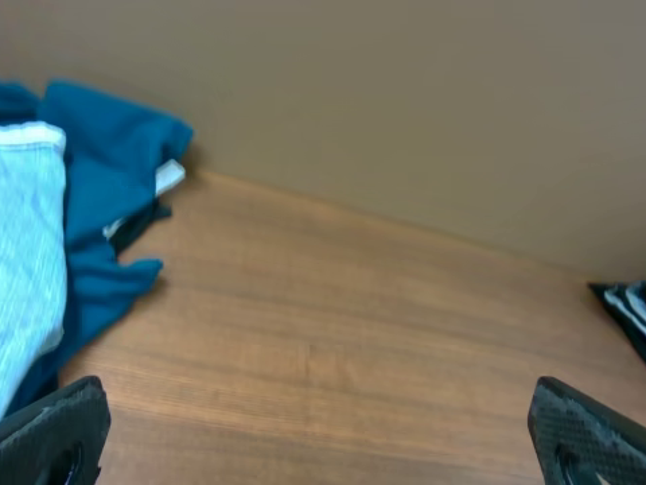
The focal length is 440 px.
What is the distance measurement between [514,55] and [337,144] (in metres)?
0.242

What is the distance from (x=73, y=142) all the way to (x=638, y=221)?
2.666 feet

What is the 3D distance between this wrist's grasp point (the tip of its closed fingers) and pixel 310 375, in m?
0.304

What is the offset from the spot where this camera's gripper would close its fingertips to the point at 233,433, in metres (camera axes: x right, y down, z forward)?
(-0.065, 0.106, 0.225)

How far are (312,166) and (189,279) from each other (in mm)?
259

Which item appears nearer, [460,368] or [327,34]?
[460,368]

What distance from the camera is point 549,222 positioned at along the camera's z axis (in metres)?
0.685

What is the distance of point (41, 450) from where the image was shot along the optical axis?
0.073 m

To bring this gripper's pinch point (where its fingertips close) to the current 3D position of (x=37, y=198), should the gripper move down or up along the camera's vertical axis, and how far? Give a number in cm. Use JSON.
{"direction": "up", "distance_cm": 7.3}

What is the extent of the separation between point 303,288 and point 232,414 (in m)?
0.174

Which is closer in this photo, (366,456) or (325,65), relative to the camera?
(366,456)

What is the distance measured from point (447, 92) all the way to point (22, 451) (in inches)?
22.49

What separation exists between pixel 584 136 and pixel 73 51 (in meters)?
0.664

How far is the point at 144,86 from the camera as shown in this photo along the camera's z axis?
539mm

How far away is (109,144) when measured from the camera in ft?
1.633

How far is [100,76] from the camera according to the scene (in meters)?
0.529

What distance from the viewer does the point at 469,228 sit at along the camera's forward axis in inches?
27.02

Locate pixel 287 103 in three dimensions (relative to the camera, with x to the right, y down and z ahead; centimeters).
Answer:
(-4.5, -17.7, 55.6)

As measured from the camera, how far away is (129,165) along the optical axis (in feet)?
1.639

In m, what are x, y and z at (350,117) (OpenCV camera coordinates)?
(0.036, -0.163, 0.571)

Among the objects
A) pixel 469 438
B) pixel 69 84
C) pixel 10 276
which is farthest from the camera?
pixel 69 84

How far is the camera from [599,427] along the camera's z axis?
2.85 inches

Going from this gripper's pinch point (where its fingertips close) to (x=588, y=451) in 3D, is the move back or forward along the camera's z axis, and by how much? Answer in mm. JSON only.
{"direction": "back", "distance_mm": 19}

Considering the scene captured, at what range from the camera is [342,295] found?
0.492 m

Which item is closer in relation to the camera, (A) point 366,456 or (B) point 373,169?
(A) point 366,456

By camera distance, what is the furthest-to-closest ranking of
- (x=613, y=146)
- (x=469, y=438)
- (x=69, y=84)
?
(x=613, y=146) > (x=69, y=84) > (x=469, y=438)

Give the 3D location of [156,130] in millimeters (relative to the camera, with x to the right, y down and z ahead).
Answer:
(-196, -133, 514)
